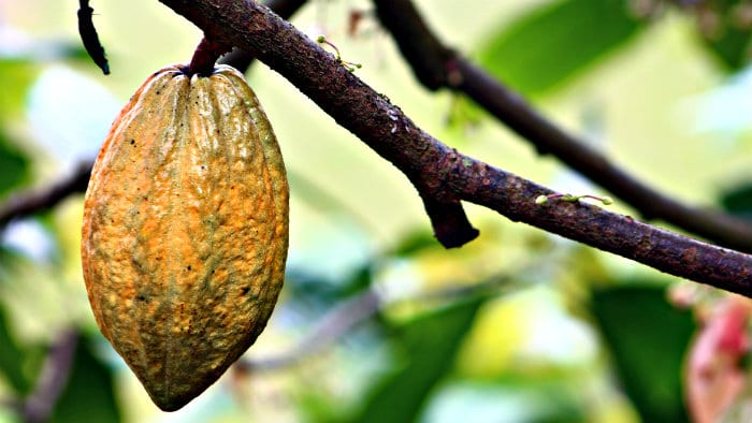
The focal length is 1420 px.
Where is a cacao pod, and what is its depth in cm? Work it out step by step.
Location: (185, 230)
Endpoints: (172, 407), (198, 75)
Apparent size = sqrt((198 - 172)^2 + (407 - 75)^2) = 333 px
Real size: about 16.5 cm
Depth = focal length * real size / apparent size = 1420 * 16.5 / 333 = 70.4 cm
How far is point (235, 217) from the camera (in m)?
0.702
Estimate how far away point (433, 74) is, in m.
0.918
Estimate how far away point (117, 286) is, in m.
0.702
